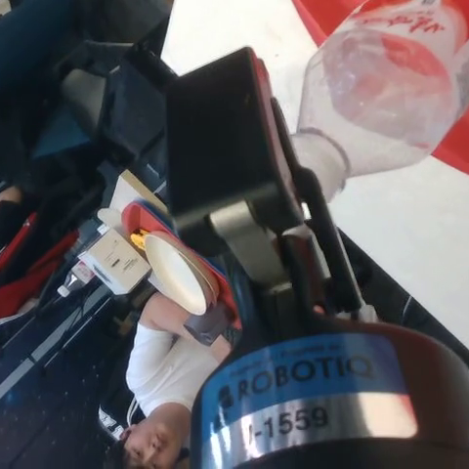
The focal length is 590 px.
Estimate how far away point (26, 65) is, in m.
1.950
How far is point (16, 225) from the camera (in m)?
2.707
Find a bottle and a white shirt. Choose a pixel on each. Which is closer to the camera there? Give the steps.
Bottle: pixel (404, 67), depth ≈ 24.2 cm
White shirt: pixel (167, 370), depth ≈ 194.2 cm
Comparison: 24.2 < 194.2
Closer to the camera: bottle
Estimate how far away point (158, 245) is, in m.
1.365
